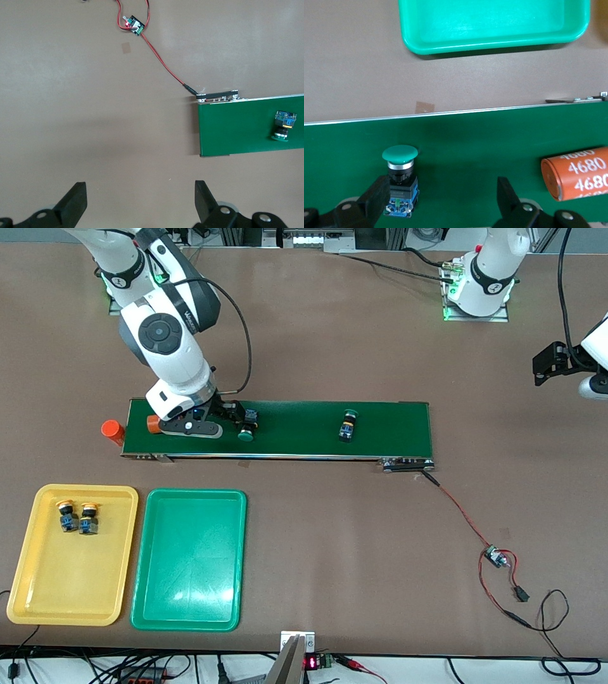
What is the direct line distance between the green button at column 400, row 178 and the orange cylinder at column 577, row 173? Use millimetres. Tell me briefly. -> roughly 186 mm
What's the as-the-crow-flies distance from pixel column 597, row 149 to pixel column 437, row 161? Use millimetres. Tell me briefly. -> Roughly 183 mm in a straight line.
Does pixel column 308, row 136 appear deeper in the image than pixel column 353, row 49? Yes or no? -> no
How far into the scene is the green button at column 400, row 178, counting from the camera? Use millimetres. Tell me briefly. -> Maybe 202 mm.
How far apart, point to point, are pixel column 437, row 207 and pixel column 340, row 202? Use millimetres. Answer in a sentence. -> That's roughly 127 mm.
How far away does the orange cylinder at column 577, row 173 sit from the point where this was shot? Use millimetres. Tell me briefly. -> Close to 184 mm.
